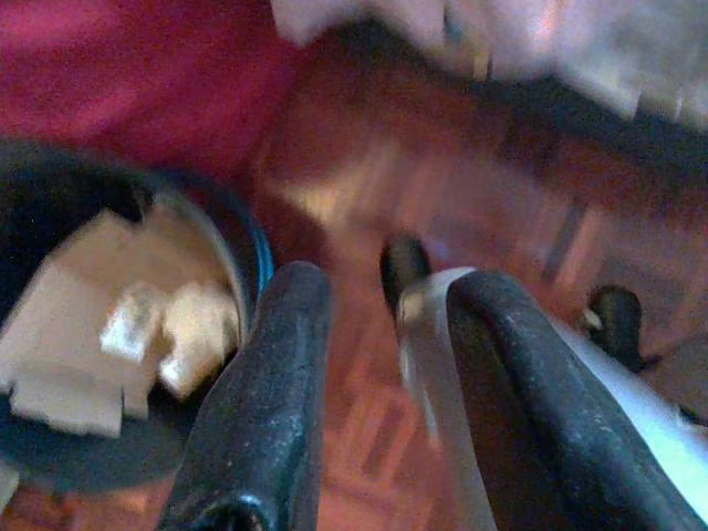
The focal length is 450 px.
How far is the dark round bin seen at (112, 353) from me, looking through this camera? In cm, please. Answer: 46.9 cm.
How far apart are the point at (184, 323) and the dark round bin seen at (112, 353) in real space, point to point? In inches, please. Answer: 3.2 in.
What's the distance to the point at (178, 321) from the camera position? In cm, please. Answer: 47.1 cm.
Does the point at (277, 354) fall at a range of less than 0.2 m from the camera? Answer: Yes.
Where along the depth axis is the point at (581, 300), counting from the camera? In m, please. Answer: 0.643 m.
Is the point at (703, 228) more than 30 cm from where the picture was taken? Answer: Yes.
